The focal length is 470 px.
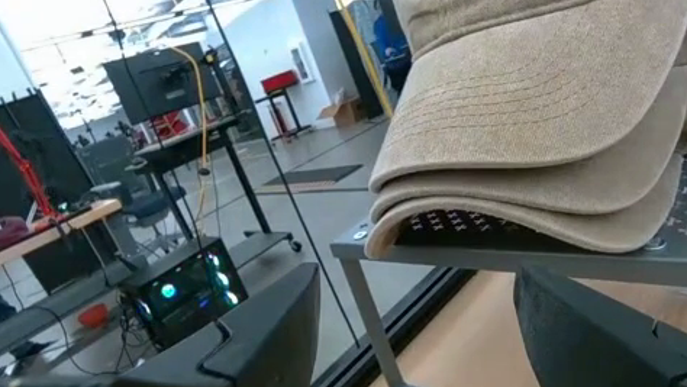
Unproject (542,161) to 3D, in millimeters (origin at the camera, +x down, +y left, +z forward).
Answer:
(-11, -69, 159)

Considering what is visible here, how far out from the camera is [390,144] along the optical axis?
0.206 m

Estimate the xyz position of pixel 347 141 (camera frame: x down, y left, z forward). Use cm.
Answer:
(-64.3, -5.5, 582.4)

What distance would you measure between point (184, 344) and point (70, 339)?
2.657 metres

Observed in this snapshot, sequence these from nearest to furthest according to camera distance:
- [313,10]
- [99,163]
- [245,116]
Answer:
[245,116] < [99,163] < [313,10]

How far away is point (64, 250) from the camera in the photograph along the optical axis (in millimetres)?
2374

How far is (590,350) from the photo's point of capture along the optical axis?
0.240ft

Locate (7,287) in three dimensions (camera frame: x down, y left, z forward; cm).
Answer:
(50.9, 180.6, 262.1)

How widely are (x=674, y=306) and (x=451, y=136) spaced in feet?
0.901

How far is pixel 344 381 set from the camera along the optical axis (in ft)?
1.209

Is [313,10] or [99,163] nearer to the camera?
[99,163]

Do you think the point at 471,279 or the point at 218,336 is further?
the point at 471,279

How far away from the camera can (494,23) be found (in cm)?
20.1

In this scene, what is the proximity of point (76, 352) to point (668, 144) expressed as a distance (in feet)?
8.577

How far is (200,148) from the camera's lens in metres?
2.789

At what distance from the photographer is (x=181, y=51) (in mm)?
2703

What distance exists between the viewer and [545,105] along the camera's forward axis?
6.67 inches

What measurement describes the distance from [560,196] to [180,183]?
139.13 inches

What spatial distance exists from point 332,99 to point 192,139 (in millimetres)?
3860

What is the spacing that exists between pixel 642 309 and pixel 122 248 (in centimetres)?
241.7

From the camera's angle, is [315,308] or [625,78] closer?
[315,308]

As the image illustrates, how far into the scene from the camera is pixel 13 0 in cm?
418.7

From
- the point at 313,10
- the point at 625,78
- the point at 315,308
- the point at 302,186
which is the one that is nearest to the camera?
the point at 315,308
